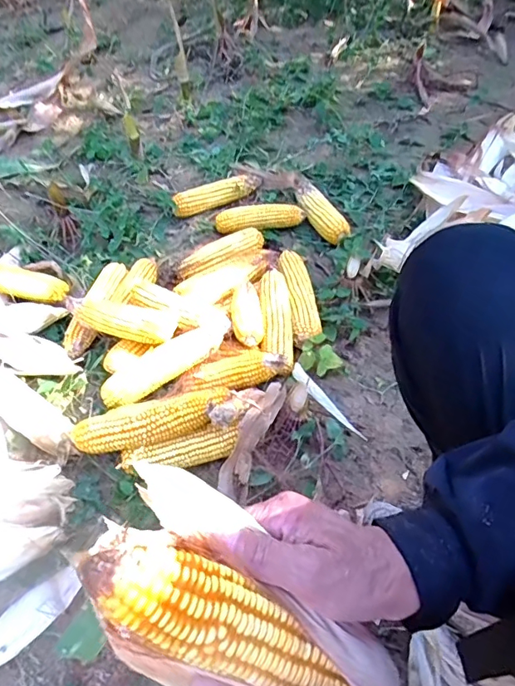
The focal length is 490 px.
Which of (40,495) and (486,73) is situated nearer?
(40,495)

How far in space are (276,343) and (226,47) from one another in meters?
1.14

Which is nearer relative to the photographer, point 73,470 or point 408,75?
point 73,470

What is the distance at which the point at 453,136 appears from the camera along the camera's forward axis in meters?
1.19

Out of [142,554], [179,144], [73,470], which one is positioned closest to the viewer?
[142,554]

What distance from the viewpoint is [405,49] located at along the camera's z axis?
1482 millimetres

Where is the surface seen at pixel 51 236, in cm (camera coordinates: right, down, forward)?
(-42.7, -22.2, 101.2)

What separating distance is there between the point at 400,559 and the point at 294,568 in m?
0.06

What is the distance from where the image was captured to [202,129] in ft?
4.18

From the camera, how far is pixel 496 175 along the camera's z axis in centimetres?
94.9

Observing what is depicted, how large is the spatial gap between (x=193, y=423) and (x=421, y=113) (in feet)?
3.55

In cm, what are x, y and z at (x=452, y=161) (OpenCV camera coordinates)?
(43.6, -40.7, 109.3)

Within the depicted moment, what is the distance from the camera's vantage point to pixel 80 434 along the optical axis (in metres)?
0.66

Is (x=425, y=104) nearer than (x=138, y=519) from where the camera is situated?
No

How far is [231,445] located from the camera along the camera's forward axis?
68.2cm

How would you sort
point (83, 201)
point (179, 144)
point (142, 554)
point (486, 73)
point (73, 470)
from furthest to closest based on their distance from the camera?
point (486, 73)
point (179, 144)
point (83, 201)
point (73, 470)
point (142, 554)

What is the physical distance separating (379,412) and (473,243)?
39.1cm

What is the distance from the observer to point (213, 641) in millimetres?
233

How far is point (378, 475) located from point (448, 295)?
0.38 metres

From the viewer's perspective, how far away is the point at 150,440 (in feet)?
2.17

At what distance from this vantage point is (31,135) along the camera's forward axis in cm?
134.0

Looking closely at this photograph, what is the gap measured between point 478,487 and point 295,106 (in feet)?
3.99

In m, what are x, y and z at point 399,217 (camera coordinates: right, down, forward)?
(0.294, -0.262, 1.014)
